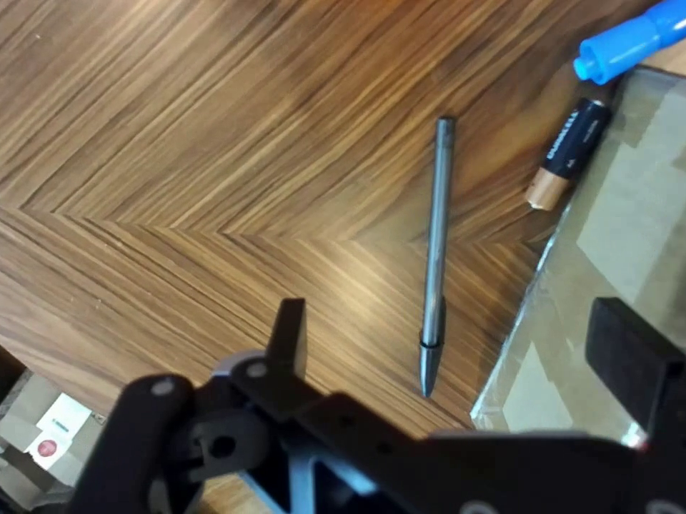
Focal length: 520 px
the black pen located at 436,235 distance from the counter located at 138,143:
13.9 cm
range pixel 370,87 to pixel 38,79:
13.8 cm
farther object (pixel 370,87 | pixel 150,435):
pixel 370,87
